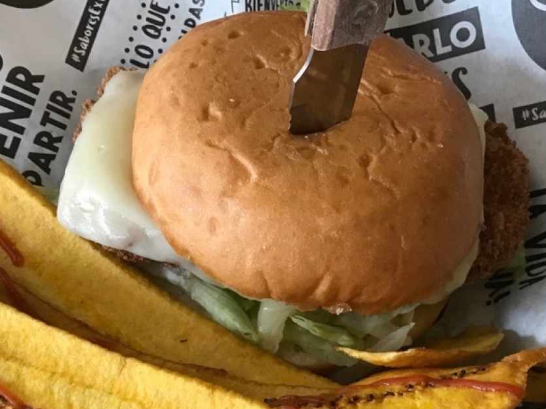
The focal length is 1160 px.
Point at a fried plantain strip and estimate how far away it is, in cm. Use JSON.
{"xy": [328, 408], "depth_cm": 31.8}
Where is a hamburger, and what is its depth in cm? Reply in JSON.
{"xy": [296, 193], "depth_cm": 34.1}
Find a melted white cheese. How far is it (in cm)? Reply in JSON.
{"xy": [115, 191], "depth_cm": 36.5}
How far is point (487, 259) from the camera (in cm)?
38.3
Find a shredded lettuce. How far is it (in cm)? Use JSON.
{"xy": [291, 320], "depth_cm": 37.1}
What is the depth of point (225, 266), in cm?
34.9
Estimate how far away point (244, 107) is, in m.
0.35
